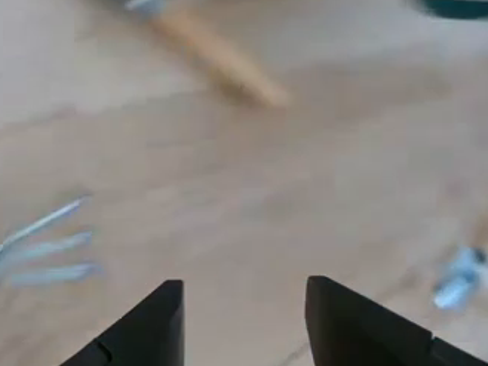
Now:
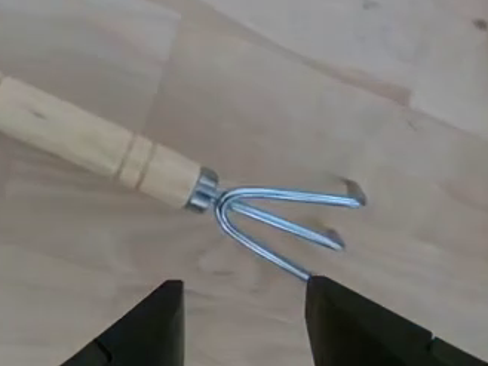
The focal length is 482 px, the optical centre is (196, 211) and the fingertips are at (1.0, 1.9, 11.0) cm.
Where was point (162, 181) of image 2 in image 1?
out of view
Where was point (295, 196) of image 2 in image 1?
[41, 222]
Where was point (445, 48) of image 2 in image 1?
[70, 63]
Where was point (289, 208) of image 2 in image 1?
[43, 232]
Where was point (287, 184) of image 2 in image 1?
[28, 221]
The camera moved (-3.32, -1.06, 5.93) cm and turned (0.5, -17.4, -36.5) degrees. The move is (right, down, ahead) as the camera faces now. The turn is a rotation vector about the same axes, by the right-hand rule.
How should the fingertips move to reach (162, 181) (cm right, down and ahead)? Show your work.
Match in image 1: out of view, so can't triangulate
Depth by eye ~ 15.4 cm
Right of the camera = (x - centre x) * depth / focal length = (162 - 196) * 15.4 / 482 = -1.1 cm
Down from the camera = (y - centre y) * depth / focal length = (181 - 211) * 15.4 / 482 = -1.0 cm
From the fingertips = (right, down, depth) - fingertips = (-1.1, -1.0, 15.4) - (1.0, 1.9, 11.0) = (-2.1, -2.9, 4.4) cm
If I closed now, would that point be between the fingertips? no
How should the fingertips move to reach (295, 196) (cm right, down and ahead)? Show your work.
Match in image 1: (41, 222)
Lens distortion: small
Corrected for the turn = (41, 222) rotated by (-0.5, 17.4, 36.5) degrees = (204, 179)
Parallax in x = 204 - 295 = -91 px
Pixels from centre = 204 - 196 = 8 px
Depth = (focal length * move right - pixels from centre * move ahead) / parallax = (482 * (-3.32) - 8 * 5.93) / (-91) = (-1600.24 - 47.44) / (-91) = -1647.68 / (-91) = 18.1 cm
Right of the camera = (x - centre x) * depth / focal length = (295 - 196) * 18.1 / 482 = 3.7 cm
Down from the camera = (y - centre y) * depth / focal length = (196 - 211) * 18.1 / 482 = -0.6 cm
From the fingertips = (right, down, depth) - fingertips = (3.7, -0.6, 18.1) - (1.0, 1.9, 11.0) = (2.7, -2.5, 7.1) cm
If I closed now, would that point be between the fingertips? no
